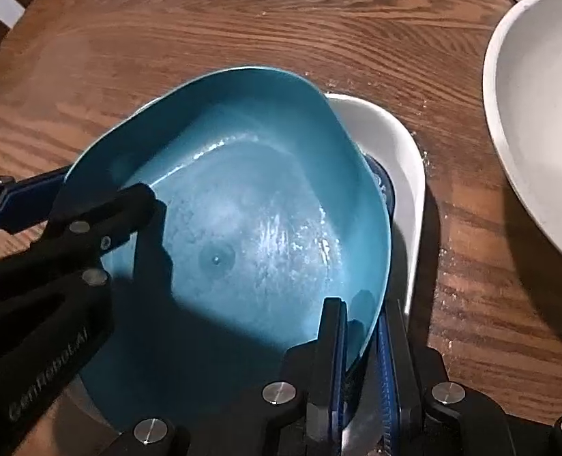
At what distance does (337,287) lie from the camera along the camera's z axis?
13.5 centimetres

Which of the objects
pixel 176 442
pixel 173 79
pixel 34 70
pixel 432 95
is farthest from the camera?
pixel 34 70

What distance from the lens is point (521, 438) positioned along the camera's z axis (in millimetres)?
62

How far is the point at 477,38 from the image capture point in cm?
18.5

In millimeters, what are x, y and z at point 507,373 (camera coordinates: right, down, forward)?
(80, 55, 131)

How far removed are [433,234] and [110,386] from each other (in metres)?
0.139

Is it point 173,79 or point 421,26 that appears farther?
point 173,79

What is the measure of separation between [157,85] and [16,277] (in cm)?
17.0

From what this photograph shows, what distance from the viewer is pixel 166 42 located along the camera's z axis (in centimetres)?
24.9

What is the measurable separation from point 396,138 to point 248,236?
64mm

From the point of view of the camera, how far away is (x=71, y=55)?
0.284 m

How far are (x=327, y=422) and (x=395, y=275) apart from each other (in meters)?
0.068

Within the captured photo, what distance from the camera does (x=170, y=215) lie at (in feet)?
0.525

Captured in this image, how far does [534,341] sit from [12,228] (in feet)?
0.658

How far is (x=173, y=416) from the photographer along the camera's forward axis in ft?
0.451

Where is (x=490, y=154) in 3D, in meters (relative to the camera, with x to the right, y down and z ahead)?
(0.089, -0.031, 0.162)

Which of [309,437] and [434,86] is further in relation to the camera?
[434,86]

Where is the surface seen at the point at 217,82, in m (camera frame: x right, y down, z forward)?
(-0.026, -0.056, 0.157)

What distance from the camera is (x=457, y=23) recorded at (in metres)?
0.192

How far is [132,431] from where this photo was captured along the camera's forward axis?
7.0 cm

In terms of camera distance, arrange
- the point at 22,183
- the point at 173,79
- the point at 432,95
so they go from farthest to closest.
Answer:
the point at 173,79
the point at 432,95
the point at 22,183

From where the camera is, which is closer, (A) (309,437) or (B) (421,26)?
(A) (309,437)

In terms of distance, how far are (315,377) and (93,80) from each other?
258mm
